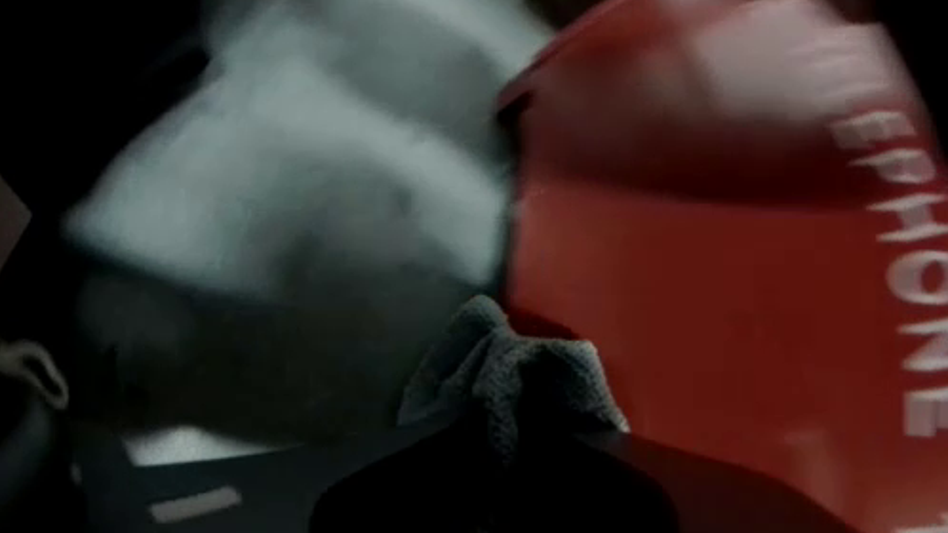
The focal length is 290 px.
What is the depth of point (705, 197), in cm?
8.3
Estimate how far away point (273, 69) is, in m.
0.12
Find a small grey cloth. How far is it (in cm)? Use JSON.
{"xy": [551, 383], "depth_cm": 10.2}
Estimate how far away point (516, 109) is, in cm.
20.5
